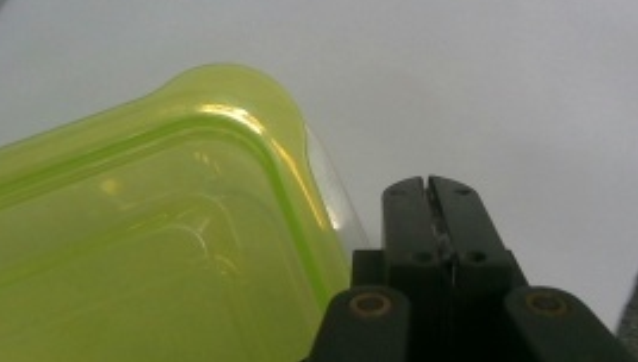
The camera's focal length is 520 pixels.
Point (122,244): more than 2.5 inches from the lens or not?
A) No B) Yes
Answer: B
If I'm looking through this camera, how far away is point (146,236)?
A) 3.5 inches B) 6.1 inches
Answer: B
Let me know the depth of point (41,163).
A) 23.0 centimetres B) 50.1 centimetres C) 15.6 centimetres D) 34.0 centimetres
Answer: C
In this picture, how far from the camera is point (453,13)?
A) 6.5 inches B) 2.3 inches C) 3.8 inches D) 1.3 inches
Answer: A
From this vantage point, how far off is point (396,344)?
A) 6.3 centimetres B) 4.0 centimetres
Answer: A
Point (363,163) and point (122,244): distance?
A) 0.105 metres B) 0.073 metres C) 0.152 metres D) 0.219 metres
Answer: B
